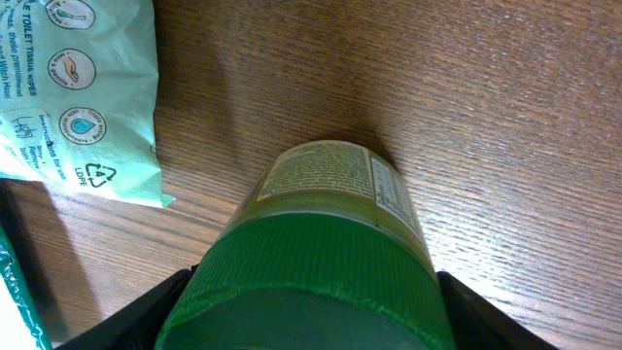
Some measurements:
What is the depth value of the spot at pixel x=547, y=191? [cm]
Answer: around 12.7 centimeters
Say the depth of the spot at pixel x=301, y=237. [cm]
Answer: around 6.5 centimeters
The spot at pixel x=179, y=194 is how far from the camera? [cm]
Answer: around 15.1 centimeters
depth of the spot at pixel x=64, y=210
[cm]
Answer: around 16.5 centimeters
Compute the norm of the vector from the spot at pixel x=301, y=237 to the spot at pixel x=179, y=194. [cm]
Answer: around 10.5 centimeters
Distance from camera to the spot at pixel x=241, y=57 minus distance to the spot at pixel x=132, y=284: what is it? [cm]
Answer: around -5.6 centimeters
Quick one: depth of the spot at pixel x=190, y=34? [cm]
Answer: around 12.2 centimeters
